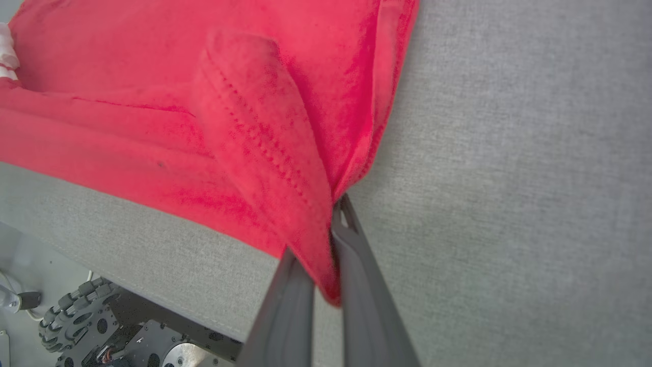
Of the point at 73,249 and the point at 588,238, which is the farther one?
the point at 73,249

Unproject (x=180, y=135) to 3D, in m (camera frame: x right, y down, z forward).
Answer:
(-0.094, -0.029, 0.160)

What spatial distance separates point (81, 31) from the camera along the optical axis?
20.7 cm

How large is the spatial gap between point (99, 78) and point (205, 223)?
0.153 meters

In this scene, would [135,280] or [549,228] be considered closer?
[549,228]

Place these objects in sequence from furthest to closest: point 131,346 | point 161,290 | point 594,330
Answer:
point 131,346 → point 161,290 → point 594,330

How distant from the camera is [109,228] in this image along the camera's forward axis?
189 mm

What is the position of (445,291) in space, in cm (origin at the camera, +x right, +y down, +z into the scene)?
(6.5, 6.0, 13.1)

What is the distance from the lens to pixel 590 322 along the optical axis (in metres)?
0.114

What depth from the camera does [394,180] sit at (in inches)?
5.60

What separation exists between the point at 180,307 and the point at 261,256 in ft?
0.231

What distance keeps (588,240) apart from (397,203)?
0.096m

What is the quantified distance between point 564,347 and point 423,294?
7.2 cm

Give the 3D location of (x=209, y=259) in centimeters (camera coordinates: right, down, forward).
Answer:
(-7.8, 5.4, 16.6)

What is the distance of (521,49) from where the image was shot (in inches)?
5.39

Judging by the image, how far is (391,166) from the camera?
0.143 metres

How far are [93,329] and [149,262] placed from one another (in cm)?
43.0

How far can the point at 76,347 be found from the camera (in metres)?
0.423

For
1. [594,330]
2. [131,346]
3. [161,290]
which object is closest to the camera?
[594,330]

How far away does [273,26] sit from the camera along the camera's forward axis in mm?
162

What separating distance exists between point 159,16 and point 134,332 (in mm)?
513

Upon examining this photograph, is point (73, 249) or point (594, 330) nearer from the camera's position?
point (594, 330)

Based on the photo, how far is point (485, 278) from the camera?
0.420ft
